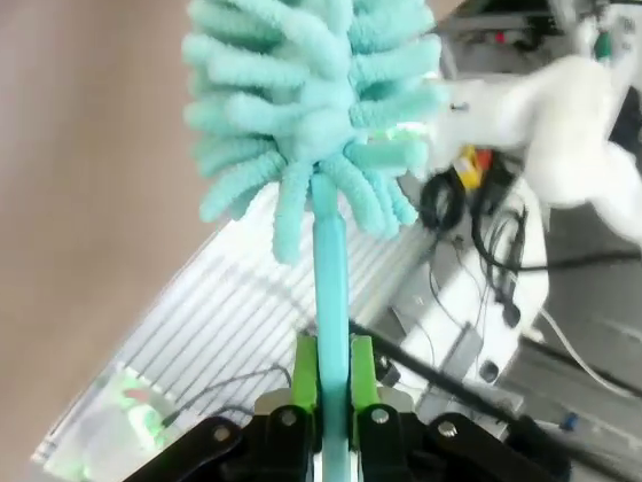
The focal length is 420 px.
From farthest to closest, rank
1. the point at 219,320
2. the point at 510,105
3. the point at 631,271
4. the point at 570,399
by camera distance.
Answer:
the point at 631,271 > the point at 570,399 > the point at 219,320 > the point at 510,105

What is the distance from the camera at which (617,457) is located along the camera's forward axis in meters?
1.688

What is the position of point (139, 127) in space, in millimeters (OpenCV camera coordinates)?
(-180, -113, 376)

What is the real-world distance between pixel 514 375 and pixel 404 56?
2.723m

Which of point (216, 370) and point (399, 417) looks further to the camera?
point (216, 370)

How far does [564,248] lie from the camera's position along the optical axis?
2.597 m

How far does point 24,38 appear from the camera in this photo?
277mm

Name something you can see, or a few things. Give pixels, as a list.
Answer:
- duster (316,78)

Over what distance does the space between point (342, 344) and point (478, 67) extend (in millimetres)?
2350

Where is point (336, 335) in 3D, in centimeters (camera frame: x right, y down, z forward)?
(0.5, 2.8, 12.0)

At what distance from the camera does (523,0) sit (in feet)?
5.740

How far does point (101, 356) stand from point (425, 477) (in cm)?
41.5

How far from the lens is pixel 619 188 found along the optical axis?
1.800 feet

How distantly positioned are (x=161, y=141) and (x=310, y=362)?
0.340 m

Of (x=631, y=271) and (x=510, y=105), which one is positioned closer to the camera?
(x=510, y=105)

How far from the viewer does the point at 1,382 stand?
1.091 ft

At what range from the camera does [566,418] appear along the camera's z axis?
6.607 feet

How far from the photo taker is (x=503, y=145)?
0.631 metres
